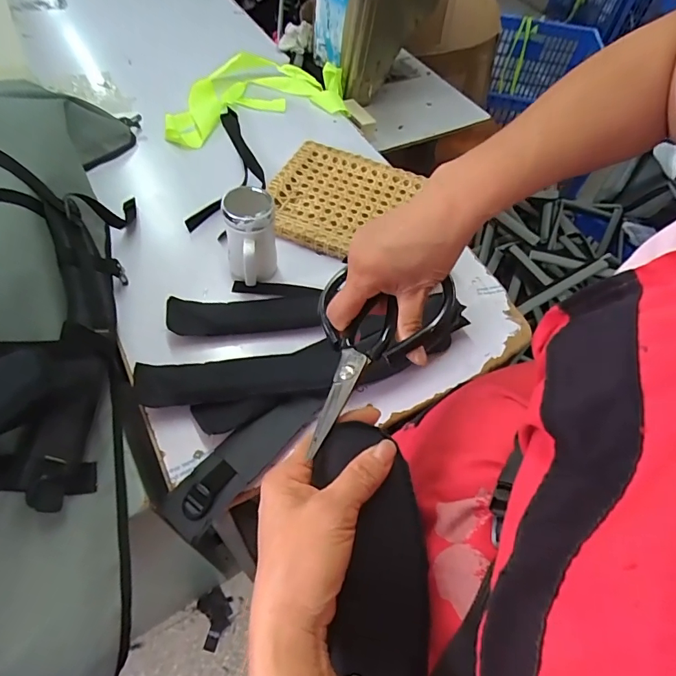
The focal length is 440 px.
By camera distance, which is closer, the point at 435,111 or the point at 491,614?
the point at 491,614

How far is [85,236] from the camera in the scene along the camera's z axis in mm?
630

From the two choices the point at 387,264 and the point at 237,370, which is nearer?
the point at 387,264

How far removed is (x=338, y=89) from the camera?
1031 mm

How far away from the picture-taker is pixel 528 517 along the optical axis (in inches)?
8.34

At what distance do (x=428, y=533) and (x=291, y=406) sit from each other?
331 mm

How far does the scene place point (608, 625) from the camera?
14.5 centimetres

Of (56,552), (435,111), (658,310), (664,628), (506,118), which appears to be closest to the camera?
(664,628)

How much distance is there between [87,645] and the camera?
439 millimetres

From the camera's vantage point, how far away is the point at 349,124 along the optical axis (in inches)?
39.61

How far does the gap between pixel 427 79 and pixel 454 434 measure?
121.6cm

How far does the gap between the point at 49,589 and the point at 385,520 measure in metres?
0.366

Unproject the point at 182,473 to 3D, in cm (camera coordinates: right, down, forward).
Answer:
(-19.2, 16.7, 54.7)

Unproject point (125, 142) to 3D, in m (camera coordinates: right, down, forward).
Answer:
(-0.416, -0.383, 0.871)

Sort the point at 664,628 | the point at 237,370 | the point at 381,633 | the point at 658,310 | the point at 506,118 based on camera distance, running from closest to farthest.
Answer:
the point at 664,628
the point at 658,310
the point at 381,633
the point at 237,370
the point at 506,118

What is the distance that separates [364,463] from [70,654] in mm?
388

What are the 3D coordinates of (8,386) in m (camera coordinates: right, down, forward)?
(-0.328, 0.049, 0.442)

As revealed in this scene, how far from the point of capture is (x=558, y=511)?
0.199 metres

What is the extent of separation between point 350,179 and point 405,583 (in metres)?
0.731

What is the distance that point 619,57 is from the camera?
0.331 metres

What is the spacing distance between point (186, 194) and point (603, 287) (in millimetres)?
777

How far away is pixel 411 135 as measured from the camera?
1.081m

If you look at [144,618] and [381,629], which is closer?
[381,629]
